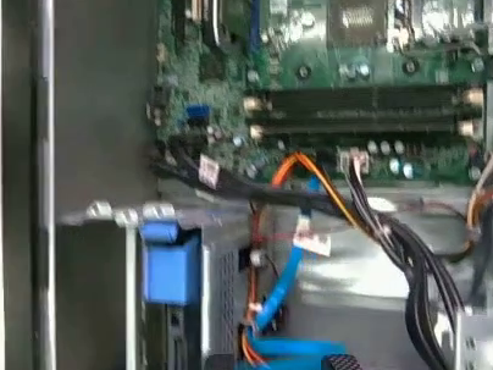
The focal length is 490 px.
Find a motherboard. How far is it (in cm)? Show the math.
Location: (323, 18)
Endpoints: (159, 31), (489, 39)
Apparent size = sqrt((489 - 159)**2 + (39 - 31)**2) = 330 px
Actual size ~ 24.4 cm
Distance = focal length * actual size / apparent size = 490 * 24.4 / 330 = 36.2 cm
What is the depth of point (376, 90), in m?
0.339
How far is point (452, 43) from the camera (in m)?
0.326
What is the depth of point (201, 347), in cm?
24.9
